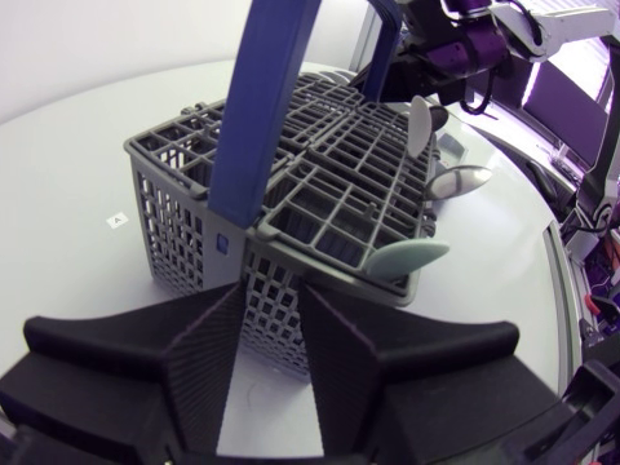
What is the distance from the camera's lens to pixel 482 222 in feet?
1.333

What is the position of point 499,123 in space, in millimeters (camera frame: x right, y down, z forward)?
(1042, -551, 1260)

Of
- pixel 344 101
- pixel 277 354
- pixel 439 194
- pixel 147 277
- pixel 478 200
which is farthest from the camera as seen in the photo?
pixel 478 200

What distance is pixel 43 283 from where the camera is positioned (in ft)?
0.516

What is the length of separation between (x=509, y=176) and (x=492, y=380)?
80.0cm

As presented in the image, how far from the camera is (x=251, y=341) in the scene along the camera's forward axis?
0.162 m

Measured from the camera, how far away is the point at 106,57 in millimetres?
396

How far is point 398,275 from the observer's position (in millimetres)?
97

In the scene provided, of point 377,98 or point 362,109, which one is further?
point 377,98

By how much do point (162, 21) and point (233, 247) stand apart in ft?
2.089

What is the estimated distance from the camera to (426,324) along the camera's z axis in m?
0.058

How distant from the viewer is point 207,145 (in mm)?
142

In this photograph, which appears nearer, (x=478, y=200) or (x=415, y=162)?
(x=415, y=162)

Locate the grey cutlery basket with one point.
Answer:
(297,181)

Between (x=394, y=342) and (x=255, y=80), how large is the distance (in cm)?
7.2

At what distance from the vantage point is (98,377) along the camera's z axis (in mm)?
34

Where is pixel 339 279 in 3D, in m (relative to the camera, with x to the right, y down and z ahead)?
(0.010, 0.016, 0.097)

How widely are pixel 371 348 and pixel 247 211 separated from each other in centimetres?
6.4
